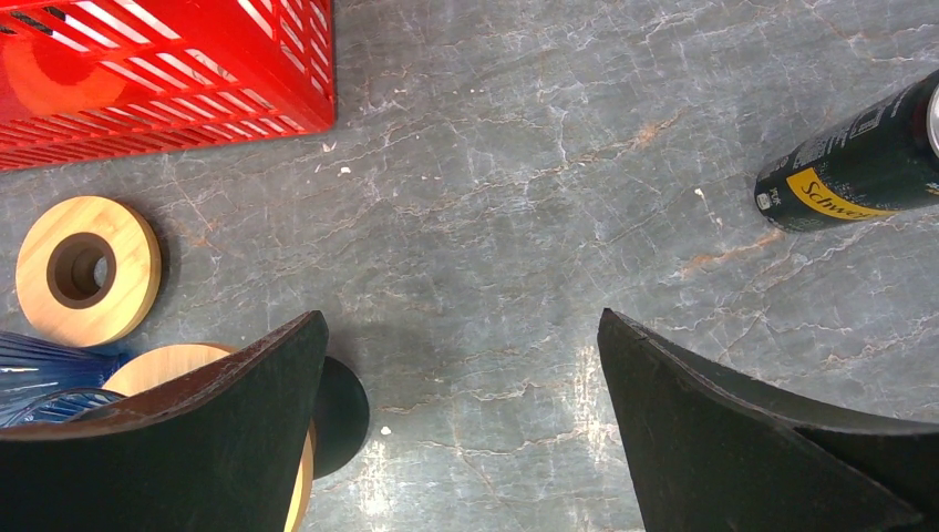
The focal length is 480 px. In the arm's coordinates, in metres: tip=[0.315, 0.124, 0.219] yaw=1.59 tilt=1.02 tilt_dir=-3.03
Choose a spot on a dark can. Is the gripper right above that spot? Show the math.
Dark can: pixel (853, 166)
Going straight down, the gripper lands at: (505, 324)
Offset right in the picture ≈ 0.180 m
Offset up in the picture ≈ 0.076 m
Picture right, in the arm's axes = (cos(yaw), sin(yaw)) = (cos(1.59), sin(1.59)) = (-0.019, 1.000)
Picture up, in the arm's axes = (-sin(yaw), cos(yaw)) = (-1.000, -0.019)
Move = offset right × picture right + offset up × picture up = 0.180 × (-0.019, 1.000) + 0.076 × (-1.000, -0.019) = (-0.079, 0.179) m
New position = tip + move = (0.315, 0.124) + (-0.079, 0.179) = (0.236, 0.303) m
Length of the move = √((-0.079)² + 0.179²) = 0.196 m
Lined up (within 0.02 m)? 0.196 ≥ 0.02, so no
